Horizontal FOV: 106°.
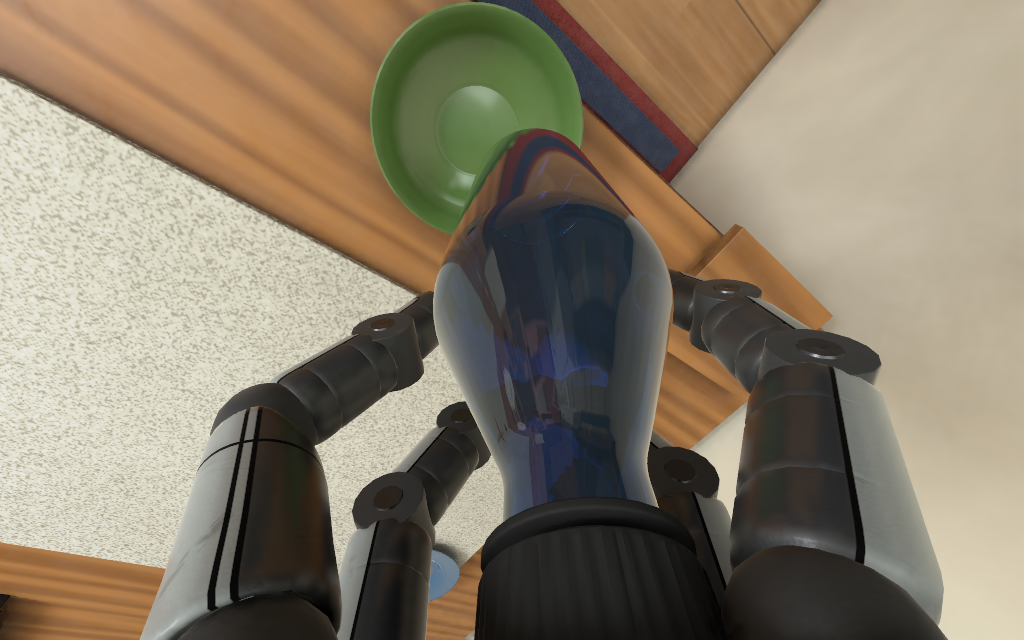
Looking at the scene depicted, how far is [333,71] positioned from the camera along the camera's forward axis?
34.9 cm

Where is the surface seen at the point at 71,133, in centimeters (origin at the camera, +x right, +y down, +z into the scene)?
(-37.9, -16.1, 33.4)

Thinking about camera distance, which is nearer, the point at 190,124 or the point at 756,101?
the point at 190,124

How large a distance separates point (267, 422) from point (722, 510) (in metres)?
0.095

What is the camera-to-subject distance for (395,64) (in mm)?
320

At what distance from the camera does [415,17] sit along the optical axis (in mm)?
338

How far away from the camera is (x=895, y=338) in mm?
581

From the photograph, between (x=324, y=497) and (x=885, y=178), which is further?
(x=885, y=178)

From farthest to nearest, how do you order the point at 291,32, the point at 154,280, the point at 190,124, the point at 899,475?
the point at 154,280
the point at 190,124
the point at 291,32
the point at 899,475

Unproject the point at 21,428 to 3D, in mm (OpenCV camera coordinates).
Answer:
(-596, 132, 472)

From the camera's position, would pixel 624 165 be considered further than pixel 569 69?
Yes

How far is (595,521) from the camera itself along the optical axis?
4.7 cm

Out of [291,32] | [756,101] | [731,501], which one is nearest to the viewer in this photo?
[291,32]

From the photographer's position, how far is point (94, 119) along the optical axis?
0.341 m

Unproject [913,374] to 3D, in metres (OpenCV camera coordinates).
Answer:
(0.565, 0.077, 0.546)

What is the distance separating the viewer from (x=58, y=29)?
0.309 meters

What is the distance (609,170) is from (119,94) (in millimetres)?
458

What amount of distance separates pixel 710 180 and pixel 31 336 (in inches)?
52.03

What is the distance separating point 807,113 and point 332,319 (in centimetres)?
112.2

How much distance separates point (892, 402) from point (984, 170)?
1.268 ft

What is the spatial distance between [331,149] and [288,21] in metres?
0.100

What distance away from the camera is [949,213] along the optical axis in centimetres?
59.8

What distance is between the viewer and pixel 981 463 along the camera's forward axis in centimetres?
46.0
